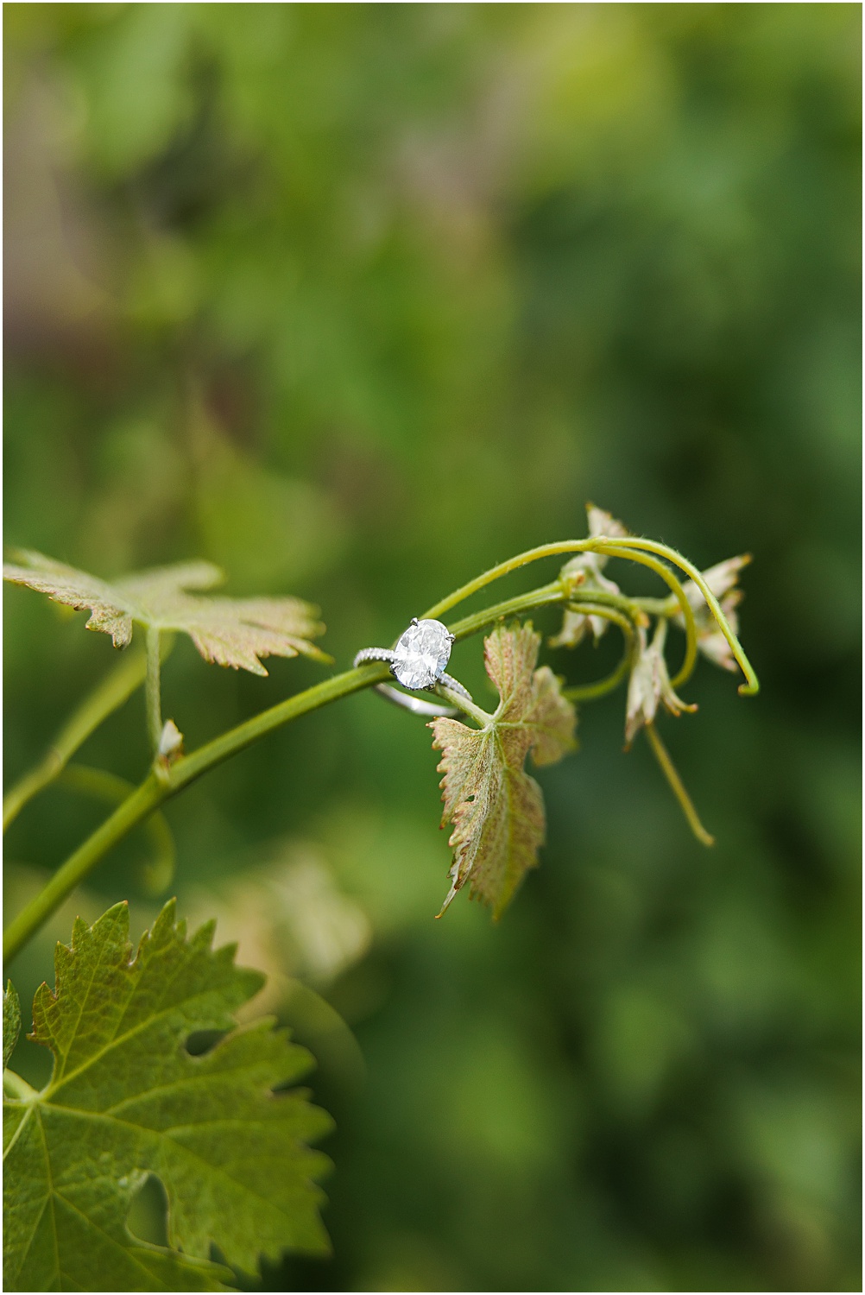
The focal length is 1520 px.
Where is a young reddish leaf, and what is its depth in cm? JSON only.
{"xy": [499, 769], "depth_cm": 25.1}
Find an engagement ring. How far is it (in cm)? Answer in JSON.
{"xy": [419, 666], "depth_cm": 24.8}
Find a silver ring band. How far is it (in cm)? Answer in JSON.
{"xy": [414, 702], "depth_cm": 27.1}
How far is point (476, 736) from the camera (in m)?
0.24
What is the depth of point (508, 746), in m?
0.25
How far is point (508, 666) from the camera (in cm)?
24.9
